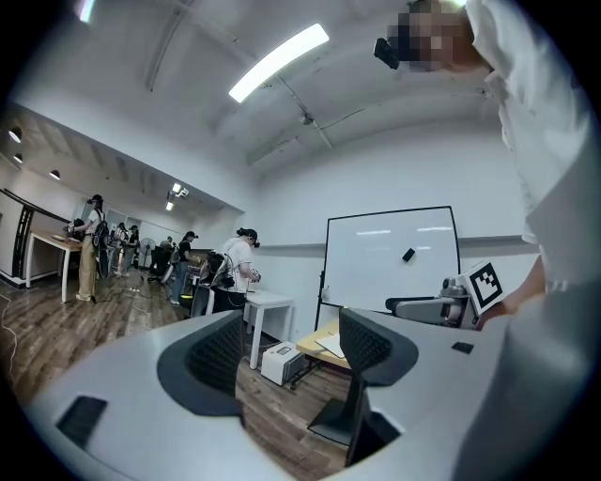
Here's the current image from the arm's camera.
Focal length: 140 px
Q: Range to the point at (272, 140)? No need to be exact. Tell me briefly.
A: Close to 2.4 m.
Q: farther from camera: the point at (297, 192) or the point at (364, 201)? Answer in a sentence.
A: The point at (297, 192), it's more distant.
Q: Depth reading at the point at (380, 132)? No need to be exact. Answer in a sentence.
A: I'd estimate 1.7 m.
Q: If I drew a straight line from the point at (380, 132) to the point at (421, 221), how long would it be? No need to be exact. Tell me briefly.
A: Best guess: 1.6 m.
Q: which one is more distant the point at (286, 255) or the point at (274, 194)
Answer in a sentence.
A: The point at (274, 194) is further away.
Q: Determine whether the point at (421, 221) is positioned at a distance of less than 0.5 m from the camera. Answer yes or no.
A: No
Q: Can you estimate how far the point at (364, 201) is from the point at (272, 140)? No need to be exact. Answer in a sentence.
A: That's roughly 2.1 m.
